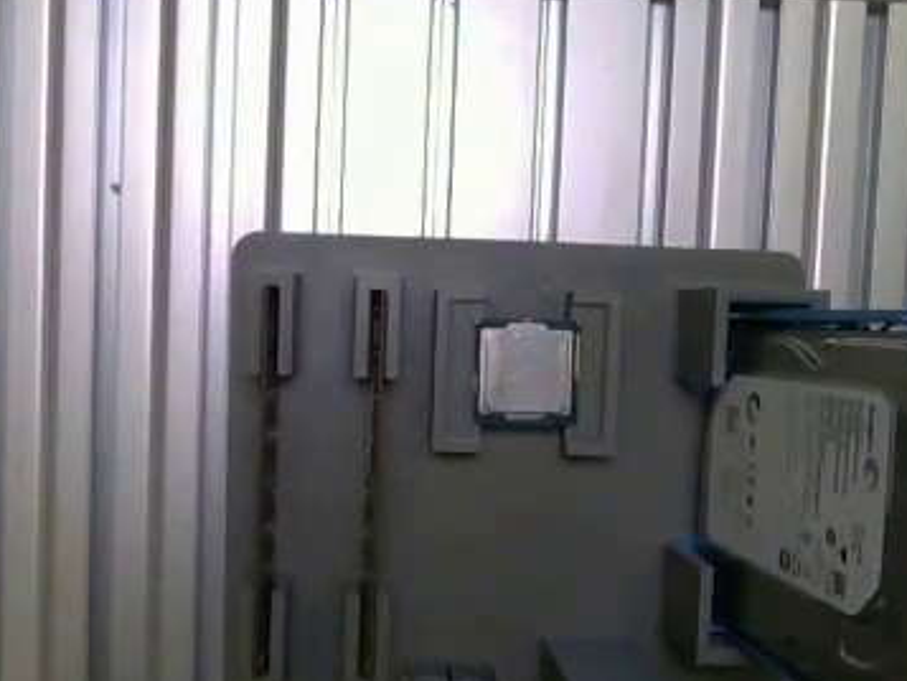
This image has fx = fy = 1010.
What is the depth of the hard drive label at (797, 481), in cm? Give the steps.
Real size ≈ 5.9 cm
Opposite edges: (786, 581), (809, 379)
Size in pixels = √((809 − 786)² + (581 − 379)²) = 203 px
Distance = focal length × real size ÷ size in pixels = 1010 × 5.9 ÷ 203 = 29.4 cm
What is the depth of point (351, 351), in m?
0.354
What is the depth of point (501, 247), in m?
0.357
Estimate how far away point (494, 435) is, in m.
0.359
